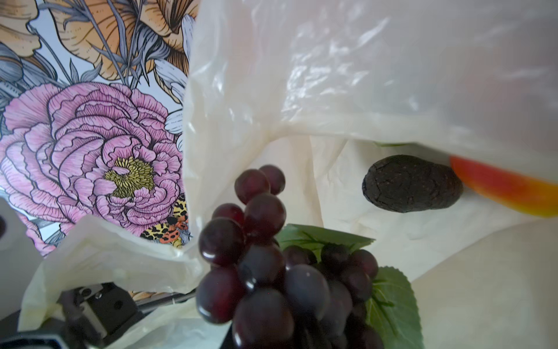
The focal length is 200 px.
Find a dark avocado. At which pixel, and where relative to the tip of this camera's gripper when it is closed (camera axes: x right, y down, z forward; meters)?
[410,184], offset (0.126, -0.051, 0.083)

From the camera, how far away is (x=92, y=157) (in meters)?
0.389

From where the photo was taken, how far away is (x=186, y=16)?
0.360 meters

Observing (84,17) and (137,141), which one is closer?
(84,17)

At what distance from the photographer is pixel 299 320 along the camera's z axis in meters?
0.068

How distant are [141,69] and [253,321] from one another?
1.497 feet

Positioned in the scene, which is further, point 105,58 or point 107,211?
point 107,211

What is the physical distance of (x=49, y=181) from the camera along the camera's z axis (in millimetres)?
376

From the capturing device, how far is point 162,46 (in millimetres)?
363

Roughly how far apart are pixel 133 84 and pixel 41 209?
29.8 centimetres

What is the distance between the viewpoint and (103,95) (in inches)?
14.01

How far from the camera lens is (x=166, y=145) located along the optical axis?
1.457ft

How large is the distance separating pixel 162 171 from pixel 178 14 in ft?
0.974

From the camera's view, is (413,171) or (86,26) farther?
(86,26)

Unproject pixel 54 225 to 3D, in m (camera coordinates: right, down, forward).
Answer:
(-0.463, 0.078, 0.412)

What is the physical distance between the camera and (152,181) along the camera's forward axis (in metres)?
0.466

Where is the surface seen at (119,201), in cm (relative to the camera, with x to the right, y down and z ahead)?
(-35.5, 3.6, 45.1)

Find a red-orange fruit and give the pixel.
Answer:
(507,193)

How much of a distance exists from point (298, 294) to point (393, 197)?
0.537 feet
